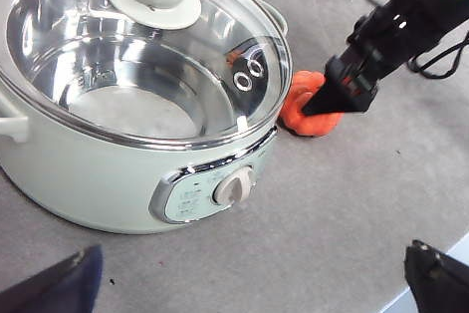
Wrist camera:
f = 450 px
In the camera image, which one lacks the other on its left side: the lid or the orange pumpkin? The lid.
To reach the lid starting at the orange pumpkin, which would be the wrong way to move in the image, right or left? Right.
